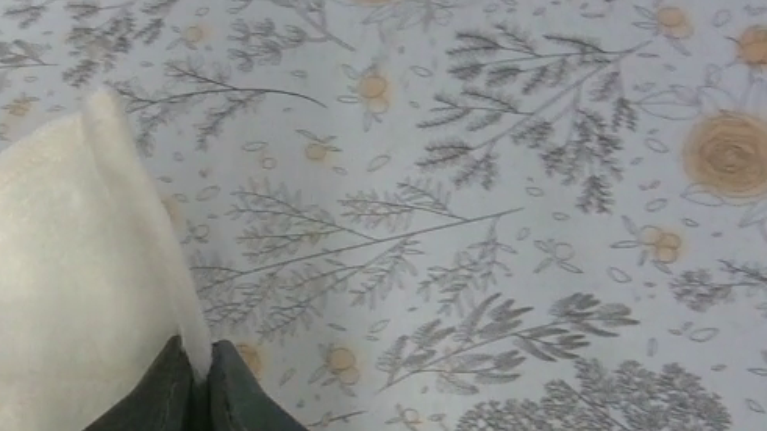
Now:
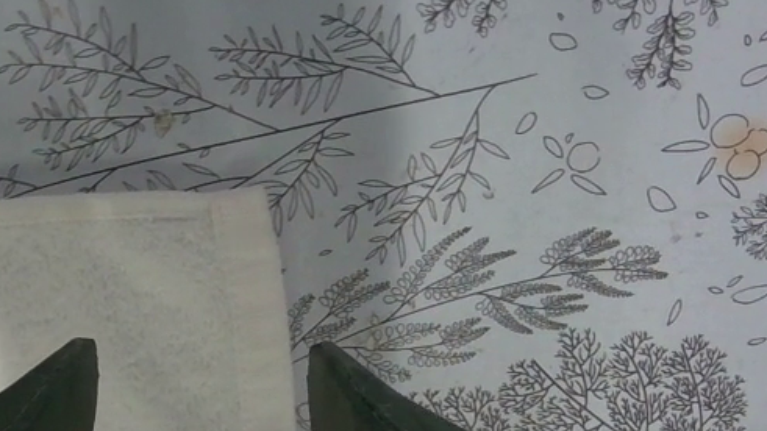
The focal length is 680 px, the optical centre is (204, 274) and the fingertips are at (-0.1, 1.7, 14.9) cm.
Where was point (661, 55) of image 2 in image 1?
[594, 196]
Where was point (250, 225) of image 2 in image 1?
[365, 294]
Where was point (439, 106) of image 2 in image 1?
[470, 226]
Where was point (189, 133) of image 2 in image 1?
[328, 243]
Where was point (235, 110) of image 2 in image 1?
[353, 230]
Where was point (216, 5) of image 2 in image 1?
[341, 180]
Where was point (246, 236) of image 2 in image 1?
[363, 301]
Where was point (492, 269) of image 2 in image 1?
[519, 319]
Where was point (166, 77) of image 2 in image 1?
[315, 215]
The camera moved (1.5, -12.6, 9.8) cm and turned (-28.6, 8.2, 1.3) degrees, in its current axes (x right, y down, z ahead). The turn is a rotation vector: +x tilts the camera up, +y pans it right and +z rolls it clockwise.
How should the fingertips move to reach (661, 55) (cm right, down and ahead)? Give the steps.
In image 1: (594, 196)
Lens distortion: small
Without the rotation = (594, 196) rotated by (28.6, -8.2, -1.3) degrees = (531, -192)
Disparity in y = -192 - 55 = -247 px
Pixels from centre = -192 - 274 = -466 px
Depth = (focal length · move down - pixels from centre · move ahead) / disparity = (680 · (-12.6) - (-466) · 9.8) / (-247) = (-8568 - (-4566.8)) / (-247) = -4001.2 / (-247) = 16.2 cm
Right of the camera = (x - centre x) · depth / focal length = (661 - 204) · 16.2 / 680 = 10.9 cm
Down from the camera = (y - centre y) · depth / focal length = (55 - 274) · 16.2 / 680 = -5.2 cm
Offset = (right, down, depth) - fingertips = (10.9, -5.2, 16.2) - (-0.1, 1.7, 14.9) = (11.0, -6.9, 1.3) cm
Between the fingers? no
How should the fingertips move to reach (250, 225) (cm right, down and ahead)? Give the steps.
In image 1: (365, 294)
Lens distortion: small
Without the rotation = (365, 294) rotated by (28.6, -8.2, -1.3) degrees = (272, -71)
Disparity in y = -71 - 225 = -296 px
Pixels from centre = -71 - 274 = -345 px
Depth = (focal length · move down - pixels from centre · move ahead) / disparity = (680 · (-12.6) - (-345) · 9.8) / (-296) = (-8568 - (-3381)) / (-296) = -5187 / (-296) = 17.5 cm
Right of the camera = (x - centre x) · depth / focal length = (250 - 204) · 17.5 / 680 = 1.2 cm
Down from the camera = (y - centre y) · depth / focal length = (225 - 274) · 17.5 / 680 = -1.3 cm
Offset = (right, down, depth) - fingertips = (1.2, -1.3, 17.5) - (-0.1, 1.7, 14.9) = (1.3, -3.0, 2.6) cm
Between the fingers? no
